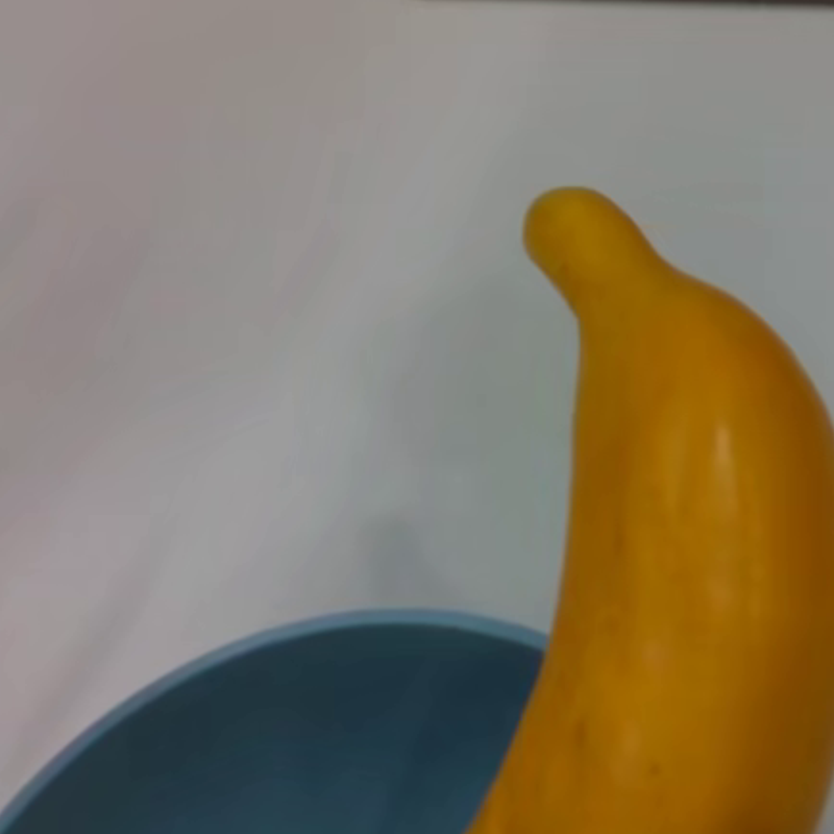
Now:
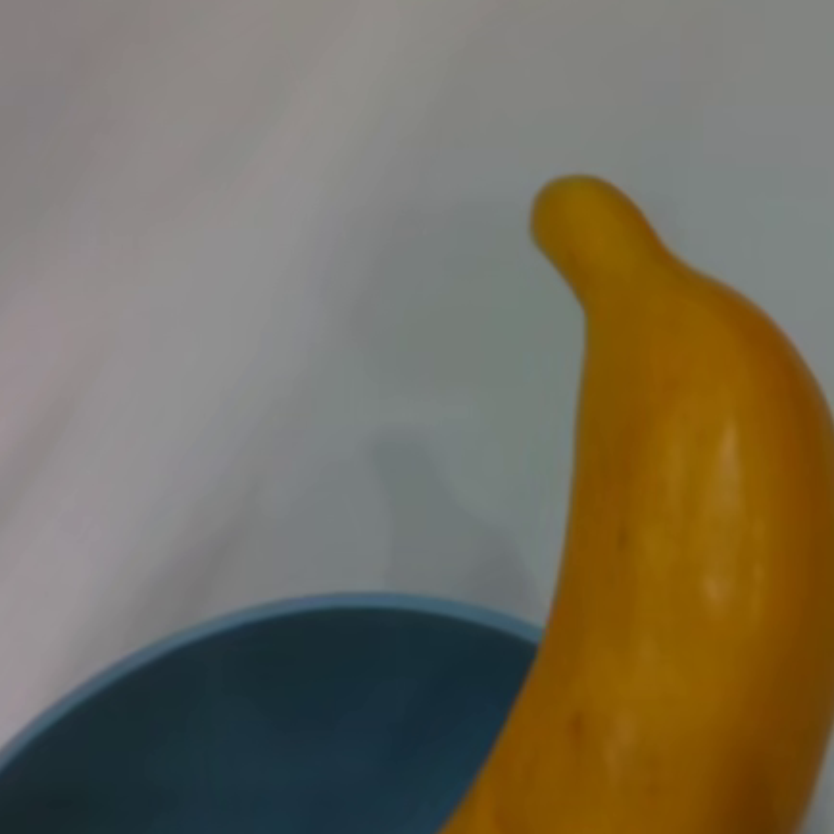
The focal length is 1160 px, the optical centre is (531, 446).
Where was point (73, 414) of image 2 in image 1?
[112, 595]
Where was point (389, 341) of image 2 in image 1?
[411, 514]
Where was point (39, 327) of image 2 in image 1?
[78, 509]
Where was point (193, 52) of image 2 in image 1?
[219, 233]
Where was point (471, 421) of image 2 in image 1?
[492, 594]
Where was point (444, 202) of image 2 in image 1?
[460, 375]
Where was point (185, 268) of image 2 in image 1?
[216, 446]
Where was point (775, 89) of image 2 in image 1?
[769, 256]
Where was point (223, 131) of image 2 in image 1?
[249, 310]
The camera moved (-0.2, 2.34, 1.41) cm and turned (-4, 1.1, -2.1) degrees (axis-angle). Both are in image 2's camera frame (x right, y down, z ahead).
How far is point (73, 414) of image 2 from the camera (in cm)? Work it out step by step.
Same point in image 1: (112, 595)
Lens distortion: small
Without the rotation = (112, 595) rotated by (4, -1.1, 2.1) degrees = (86, 498)
Shift in y = 498 - 414 = 84 px
Pixels from centre = 498 - 446 = 52 px
Depth = (focal length × move down - pixels from centre × move ahead) / shift = (1160 × 2.34 - 52 × 1.41) / 84 = (2714.4 - 73.32) / 84 = 2641.08 / 84 = 31.4 cm
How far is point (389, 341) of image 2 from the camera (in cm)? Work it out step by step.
Same point in image 1: (411, 514)
Lens distortion: small
Without the rotation = (411, 514) rotated by (4, -1.1, 2.1) degrees = (388, 428)
Shift in y = 428 - 341 = 87 px
Pixels from centre = 428 - 446 = -18 px
Depth = (focal length × move down - pixels from centre × move ahead) / shift = (1160 × 2.34 - (-18) × 1.41) / 87 = (2714.4 - (-25.38)) / 87 = 2739.78 / 87 = 31.5 cm
